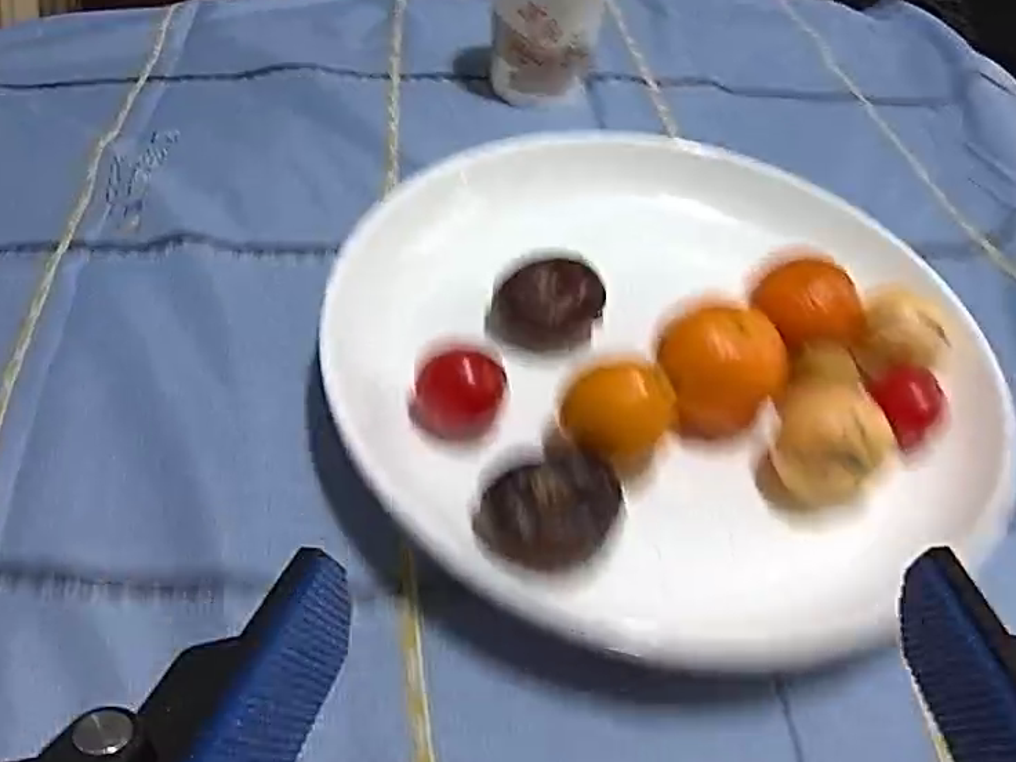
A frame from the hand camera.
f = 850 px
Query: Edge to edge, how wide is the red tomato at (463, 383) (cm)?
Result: 3
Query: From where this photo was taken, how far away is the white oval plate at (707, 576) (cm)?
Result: 26
